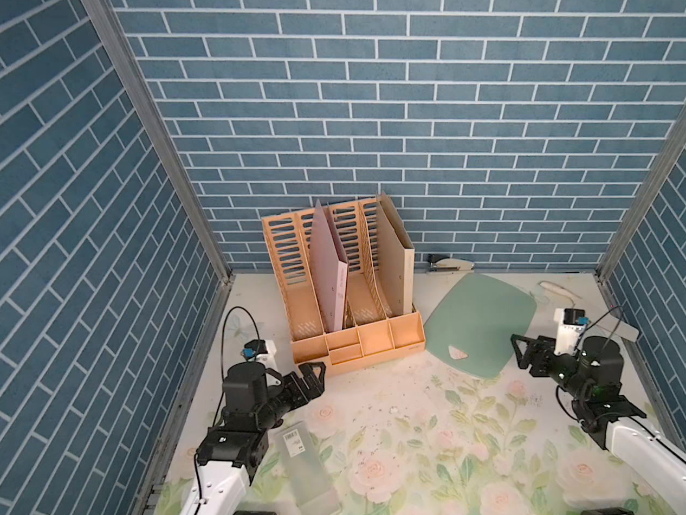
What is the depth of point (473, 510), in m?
0.809
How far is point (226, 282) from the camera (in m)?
1.250
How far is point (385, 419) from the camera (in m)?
0.931
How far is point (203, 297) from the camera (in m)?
1.163
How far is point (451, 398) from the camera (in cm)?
96.7
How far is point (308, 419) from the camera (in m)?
0.929
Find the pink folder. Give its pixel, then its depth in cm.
(330, 289), 92.2 cm
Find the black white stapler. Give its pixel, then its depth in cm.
(455, 265), 123.7 cm
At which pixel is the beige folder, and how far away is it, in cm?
(396, 272), 97.4 cm
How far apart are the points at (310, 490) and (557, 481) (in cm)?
51.9
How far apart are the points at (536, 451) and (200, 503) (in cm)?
68.0
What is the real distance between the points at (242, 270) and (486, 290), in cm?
76.8
